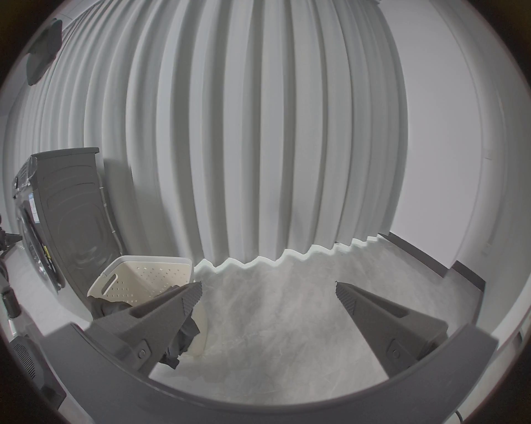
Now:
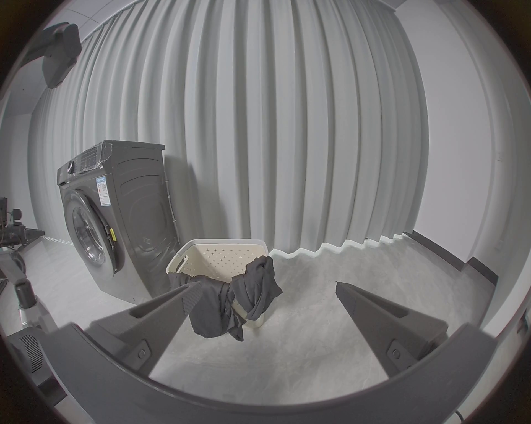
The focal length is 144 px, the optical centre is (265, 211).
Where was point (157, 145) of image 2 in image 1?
[89, 149]
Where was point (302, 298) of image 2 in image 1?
[253, 320]
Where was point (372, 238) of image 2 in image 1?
[343, 242]
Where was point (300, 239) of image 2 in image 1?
[258, 246]
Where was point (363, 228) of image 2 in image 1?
[332, 232]
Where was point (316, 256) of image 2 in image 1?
[277, 266]
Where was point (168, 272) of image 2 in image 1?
[88, 296]
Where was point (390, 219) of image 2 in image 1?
[362, 221]
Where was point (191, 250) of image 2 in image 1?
[121, 268]
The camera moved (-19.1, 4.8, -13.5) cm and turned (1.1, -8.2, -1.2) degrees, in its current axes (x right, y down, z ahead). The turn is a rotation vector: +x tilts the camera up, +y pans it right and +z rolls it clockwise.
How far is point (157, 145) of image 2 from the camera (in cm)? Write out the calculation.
Match in image 1: (89, 149)
Lens distortion: too large to triangulate
Estimated depth ≈ 60.6 cm
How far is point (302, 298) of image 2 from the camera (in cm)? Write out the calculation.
Match in image 1: (253, 320)
Lens distortion: too large to triangulate
Estimated depth ≈ 69.9 cm
